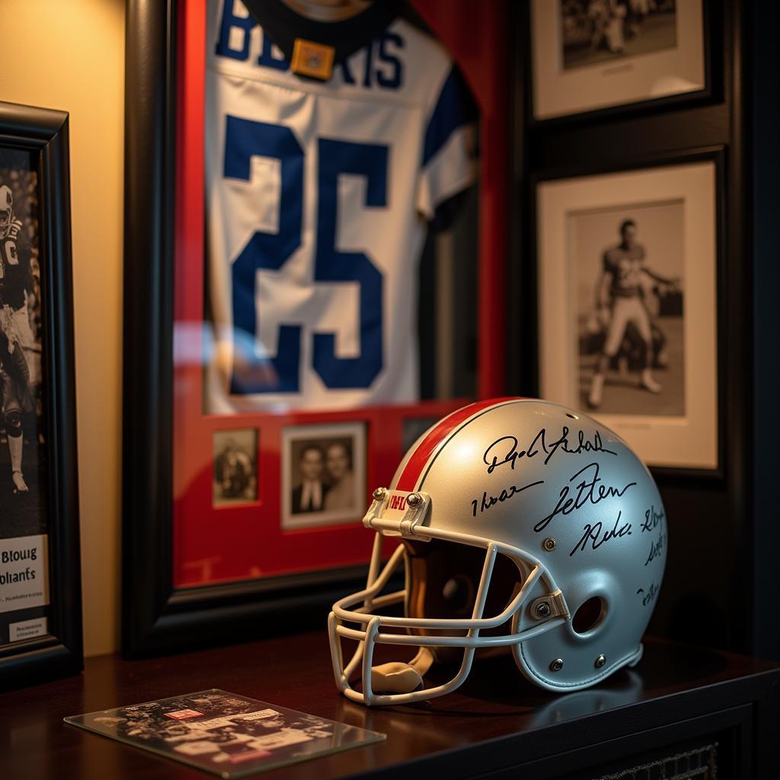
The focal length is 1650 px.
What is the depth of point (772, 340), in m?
1.678
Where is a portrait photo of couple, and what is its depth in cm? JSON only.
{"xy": [324, 475], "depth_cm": 171.9}
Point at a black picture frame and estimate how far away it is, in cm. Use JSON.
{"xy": [720, 282], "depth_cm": 168.3}
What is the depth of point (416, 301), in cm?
180.0
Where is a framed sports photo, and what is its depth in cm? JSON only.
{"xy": [635, 305], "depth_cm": 175.2}
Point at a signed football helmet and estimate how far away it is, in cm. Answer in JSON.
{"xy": [506, 555], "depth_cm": 143.9}
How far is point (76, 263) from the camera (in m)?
1.563
